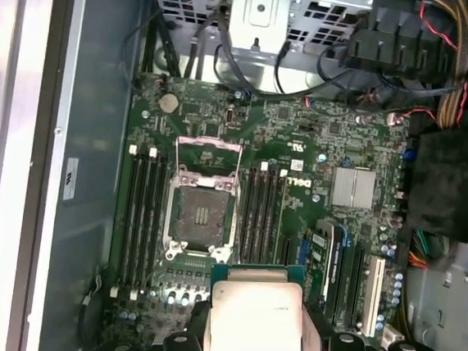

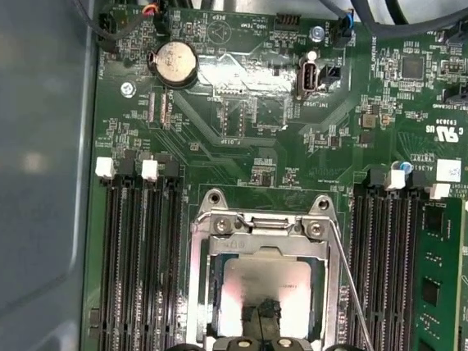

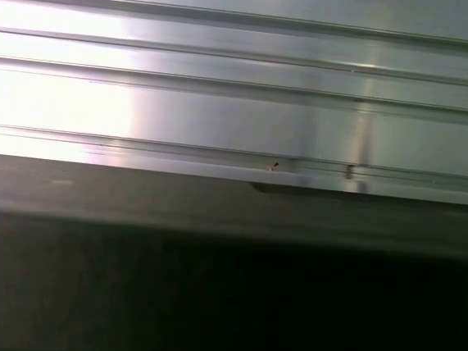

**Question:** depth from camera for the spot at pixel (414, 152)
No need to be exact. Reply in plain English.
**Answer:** 8 in.

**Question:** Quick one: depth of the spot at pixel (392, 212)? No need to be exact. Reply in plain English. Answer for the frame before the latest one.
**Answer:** Its depth is about 6 in.

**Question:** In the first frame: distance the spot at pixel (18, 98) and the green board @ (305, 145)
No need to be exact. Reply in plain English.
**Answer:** Close to 13 in.

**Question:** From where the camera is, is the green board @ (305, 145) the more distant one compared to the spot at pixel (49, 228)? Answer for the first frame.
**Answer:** Yes.

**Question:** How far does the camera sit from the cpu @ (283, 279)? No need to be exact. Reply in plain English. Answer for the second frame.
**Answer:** That's 6 in.

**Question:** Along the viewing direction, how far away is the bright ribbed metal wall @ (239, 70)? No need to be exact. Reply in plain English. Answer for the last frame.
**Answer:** That's 8 in.

